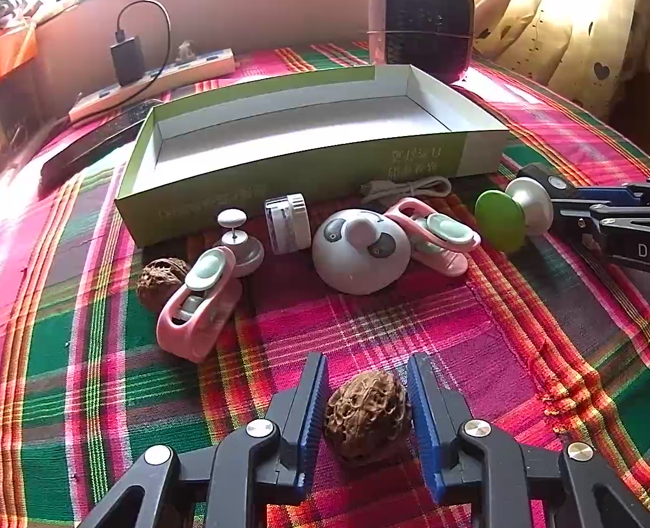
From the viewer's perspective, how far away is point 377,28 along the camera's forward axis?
0.986 feet

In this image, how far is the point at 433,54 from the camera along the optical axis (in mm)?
310

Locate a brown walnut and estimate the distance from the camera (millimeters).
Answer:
[366, 422], 89 millimeters

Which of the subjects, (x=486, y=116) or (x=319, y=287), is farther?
(x=486, y=116)

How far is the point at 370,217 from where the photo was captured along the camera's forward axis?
0.152 metres

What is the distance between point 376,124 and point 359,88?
57 mm

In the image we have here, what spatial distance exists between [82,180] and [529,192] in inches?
13.54

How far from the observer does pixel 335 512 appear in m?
0.092

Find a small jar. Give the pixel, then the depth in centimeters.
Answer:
[286,224], 15.4 centimeters

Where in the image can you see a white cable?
(405,188)

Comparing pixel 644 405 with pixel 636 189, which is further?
pixel 636 189

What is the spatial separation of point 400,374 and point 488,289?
0.205 ft

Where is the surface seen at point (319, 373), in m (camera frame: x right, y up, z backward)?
(-0.002, -0.034, -0.104)

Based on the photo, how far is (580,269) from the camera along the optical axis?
154mm

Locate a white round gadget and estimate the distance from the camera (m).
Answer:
(358, 251), 0.146 m

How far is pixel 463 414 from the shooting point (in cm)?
7.8

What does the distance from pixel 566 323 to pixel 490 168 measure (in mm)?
124

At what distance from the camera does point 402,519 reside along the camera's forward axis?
8.8 cm

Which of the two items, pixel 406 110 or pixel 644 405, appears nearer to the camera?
pixel 644 405

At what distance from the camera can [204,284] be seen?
13.1cm

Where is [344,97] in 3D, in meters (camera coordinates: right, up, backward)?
(0.014, 0.154, -0.292)
